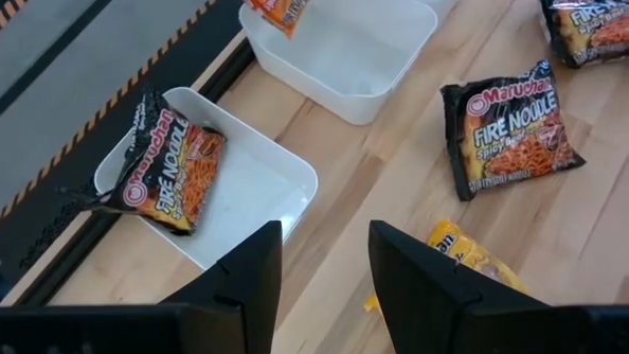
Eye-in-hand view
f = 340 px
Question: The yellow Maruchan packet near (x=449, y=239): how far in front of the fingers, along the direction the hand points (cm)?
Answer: about 21.2 centimeters

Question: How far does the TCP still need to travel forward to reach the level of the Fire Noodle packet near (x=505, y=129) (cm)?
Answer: about 26.5 centimeters

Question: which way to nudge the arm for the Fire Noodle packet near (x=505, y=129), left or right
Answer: right

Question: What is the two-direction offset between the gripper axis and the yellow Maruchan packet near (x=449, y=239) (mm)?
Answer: right: 149 millimeters and down: 124 millimeters

